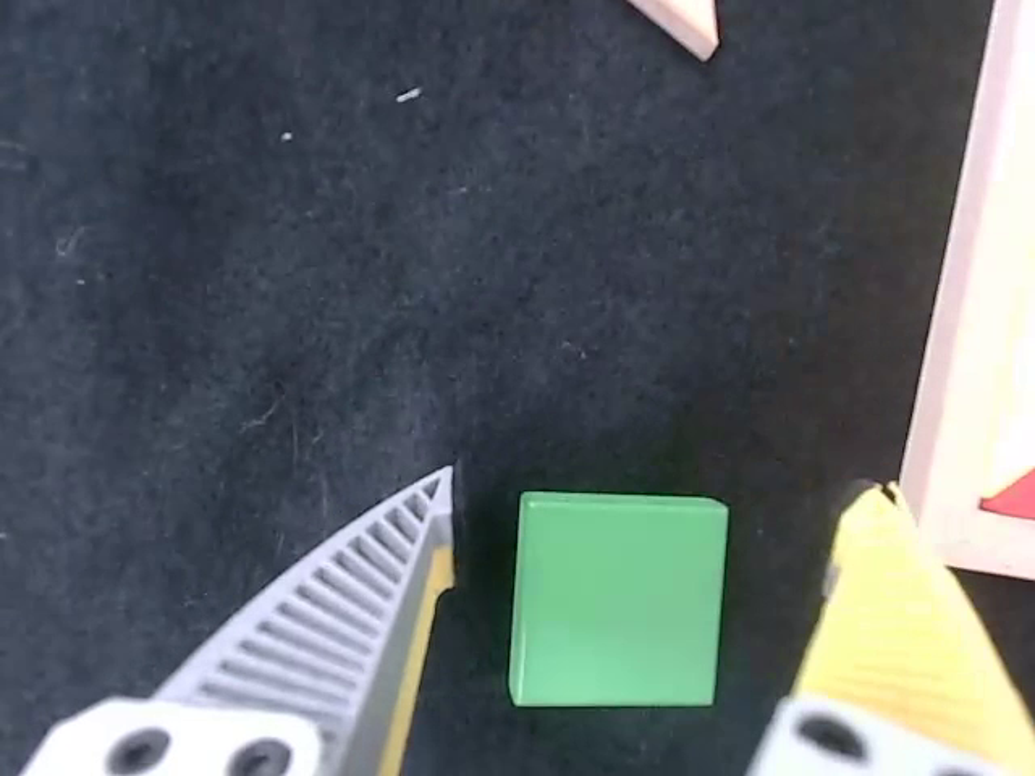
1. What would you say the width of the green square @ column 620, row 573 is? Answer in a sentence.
For the green square @ column 620, row 573, the width is 3.3 cm.
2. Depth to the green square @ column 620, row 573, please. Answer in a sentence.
Looking through the camera, the green square @ column 620, row 573 is about 12.0 cm away.
